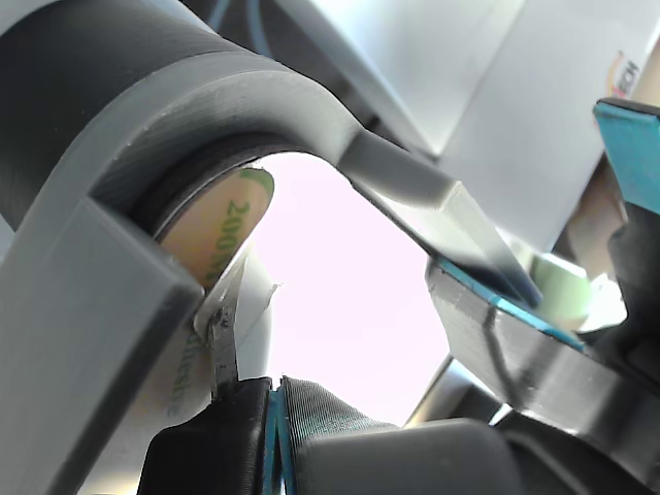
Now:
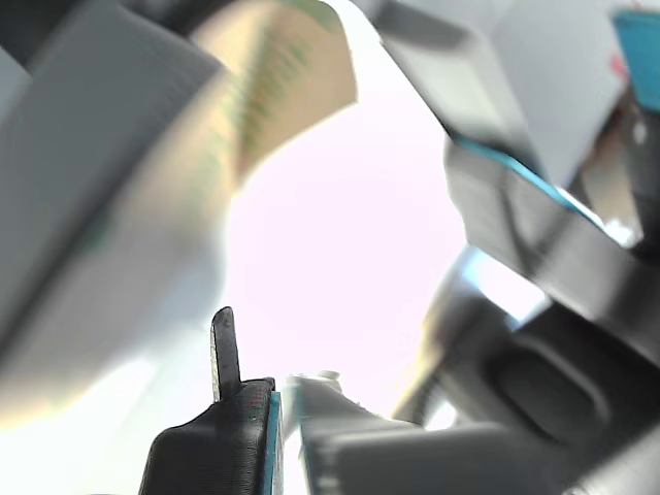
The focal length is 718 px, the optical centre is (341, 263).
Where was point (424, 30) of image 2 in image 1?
[405, 180]
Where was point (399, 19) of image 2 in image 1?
[380, 167]
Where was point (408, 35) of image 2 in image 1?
[390, 186]
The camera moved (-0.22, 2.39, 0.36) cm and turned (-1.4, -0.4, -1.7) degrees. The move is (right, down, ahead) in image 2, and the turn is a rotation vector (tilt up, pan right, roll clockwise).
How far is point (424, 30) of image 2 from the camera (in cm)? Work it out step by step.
Match in image 1: (405, 180)
Lens distortion: too large to triangulate
Estimated depth ≈ 11.7 cm
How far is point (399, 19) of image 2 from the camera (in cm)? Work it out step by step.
Match in image 1: (380, 167)
Lens distortion: too large to triangulate
Estimated depth ≈ 11.9 cm
